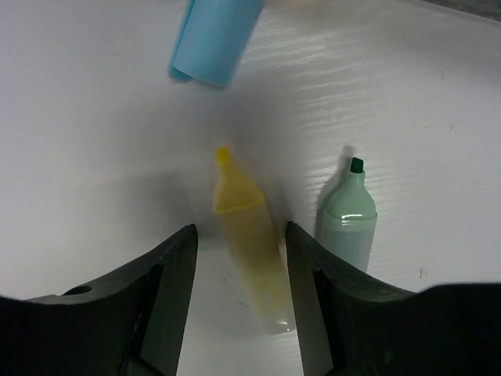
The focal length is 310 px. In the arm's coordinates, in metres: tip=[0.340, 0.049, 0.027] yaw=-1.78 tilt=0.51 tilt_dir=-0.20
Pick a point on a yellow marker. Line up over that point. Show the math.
Yellow marker: at (239, 205)
Where the gripper would land: (241, 230)
Offset right in the picture ≈ 0.000 m
Offset up in the picture ≈ 0.017 m
Picture right, in the arm's axes = (cos(yaw), sin(yaw)) = (cos(-1.78), sin(-1.78)) = (-0.208, -0.978)
Picture up, in the arm's axes = (-sin(yaw), cos(yaw)) = (0.978, -0.208)
Move = offset right × picture right + offset up × picture up = 0.000 × (-0.208, -0.978) + 0.017 × (0.978, -0.208) = (0.017, -0.004) m
New position = tip + move = (0.340, 0.049) + (0.017, -0.004) = (0.357, 0.045) m
Length of the move = √(0.017² + (-0.004)²) = 0.017 m
Lined up before the move (within 0.02 m)? 0.017 < 0.02, so yes
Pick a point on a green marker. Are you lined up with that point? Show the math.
Green marker: at (350, 215)
Where the gripper would land: (241, 230)
Offset right in the picture ≈ 0.050 m
Offset up in the picture ≈ 0.011 m
Picture right, in the arm's axes = (cos(yaw), sin(yaw)) = (cos(-1.78), sin(-1.78)) = (-0.208, -0.978)
Picture up, in the arm's axes = (-sin(yaw), cos(yaw)) = (0.978, -0.208)
Move = offset right × picture right + offset up × picture up = 0.050 × (-0.208, -0.978) + 0.011 × (0.978, -0.208) = (0.000, -0.051) m
New position = tip + move = (0.340, 0.049) + (0.000, -0.051) = (0.340, -0.002) m
Length of the move = √(0.000² + (-0.051)²) = 0.051 m
Lined up (within 0.02 m)? 0.051 ≥ 0.02, so no
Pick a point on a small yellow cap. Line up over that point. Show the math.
Small yellow cap: at (223, 157)
Where the gripper would land: (241, 230)
Offset right in the picture ≈ -0.007 m
Offset up in the picture ≈ 0.036 m
Picture right, in the arm's axes = (cos(yaw), sin(yaw)) = (cos(-1.78), sin(-1.78)) = (-0.208, -0.978)
Picture up, in the arm's axes = (-sin(yaw), cos(yaw)) = (0.978, -0.208)
Move = offset right × picture right + offset up × picture up = -0.007 × (-0.208, -0.978) + 0.036 × (0.978, -0.208) = (0.037, -0.001) m
New position = tip + move = (0.340, 0.049) + (0.037, -0.001) = (0.377, 0.048) m
Length of the move = √(0.037² + (-0.001)²) = 0.037 m
Lined up before the move (within 0.02 m)? 0.037 ≥ 0.02, so no
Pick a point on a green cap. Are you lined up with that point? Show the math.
Green cap: at (357, 164)
Where the gripper would land: (241, 230)
Offset right in the picture ≈ 0.051 m
Offset up in the picture ≈ 0.033 m
Picture right, in the arm's axes = (cos(yaw), sin(yaw)) = (cos(-1.78), sin(-1.78)) = (-0.208, -0.978)
Picture up, in the arm's axes = (-sin(yaw), cos(yaw)) = (0.978, -0.208)
Move = offset right × picture right + offset up × picture up = 0.051 × (-0.208, -0.978) + 0.033 × (0.978, -0.208) = (0.022, -0.057) m
New position = tip + move = (0.340, 0.049) + (0.022, -0.057) = (0.362, -0.008) m
Length of the move = √(0.022² + (-0.057)²) = 0.061 m
Lined up (within 0.02 m)? 0.061 ≥ 0.02, so no
